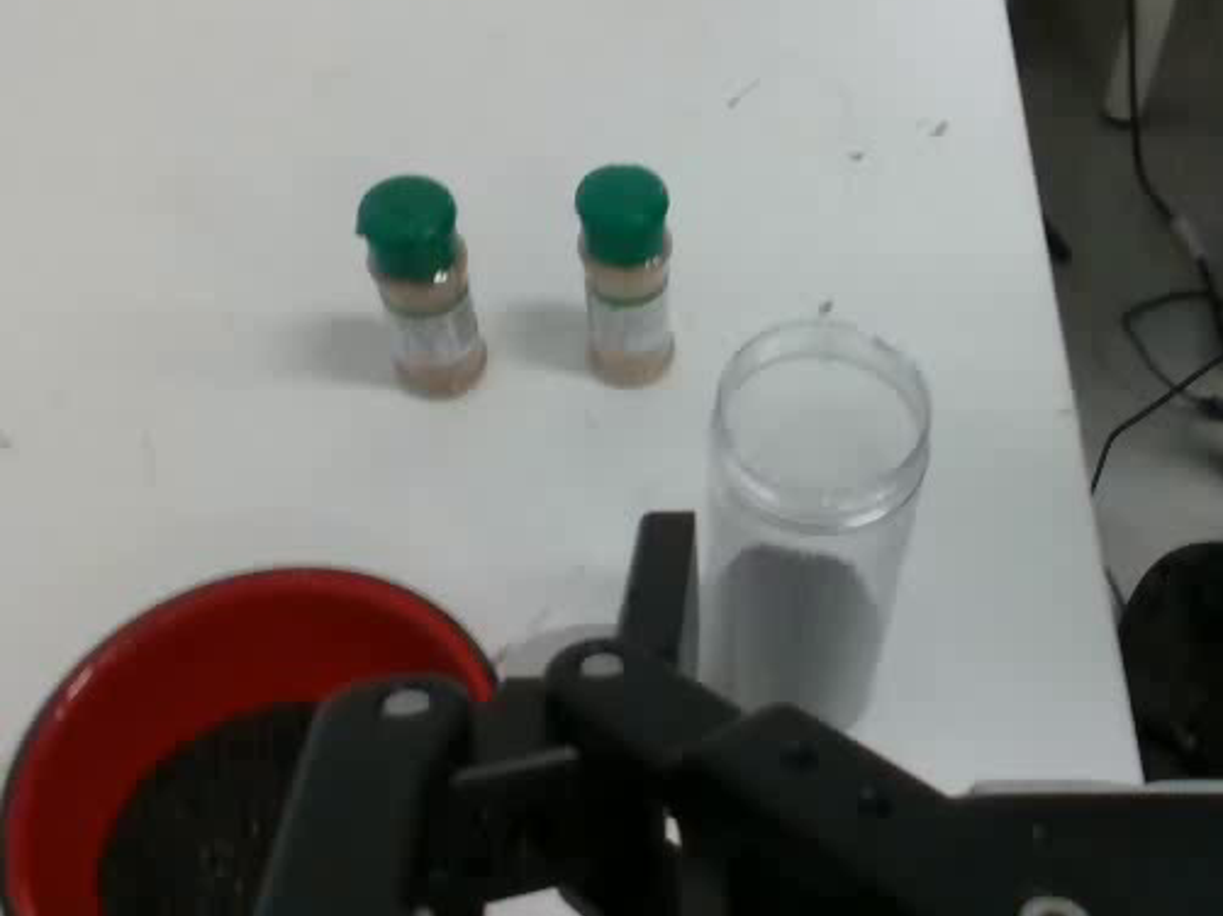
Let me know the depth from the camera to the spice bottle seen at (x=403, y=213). 21.5 inches
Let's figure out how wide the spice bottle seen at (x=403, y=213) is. 1.3 inches
